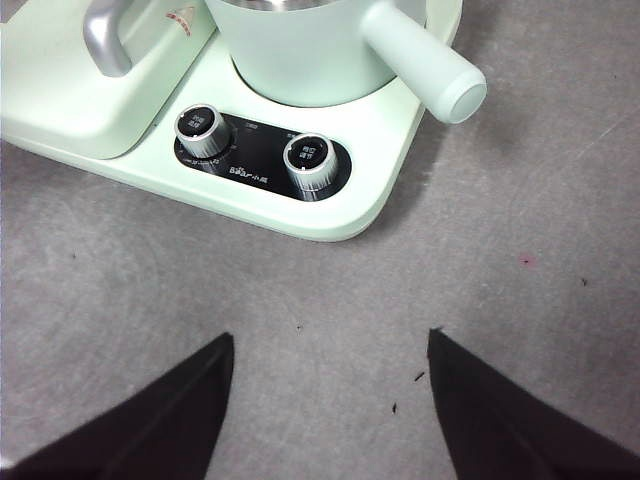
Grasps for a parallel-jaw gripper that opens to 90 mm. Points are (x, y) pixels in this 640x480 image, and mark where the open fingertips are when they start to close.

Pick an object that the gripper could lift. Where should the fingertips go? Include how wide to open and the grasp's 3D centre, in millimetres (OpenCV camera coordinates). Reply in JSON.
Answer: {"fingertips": [[203, 97], [211, 181]], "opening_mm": 78, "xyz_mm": [-86, -72, 323]}

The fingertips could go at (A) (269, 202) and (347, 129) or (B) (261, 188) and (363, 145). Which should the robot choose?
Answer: B

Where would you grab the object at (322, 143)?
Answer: [[273, 178], [352, 154]]

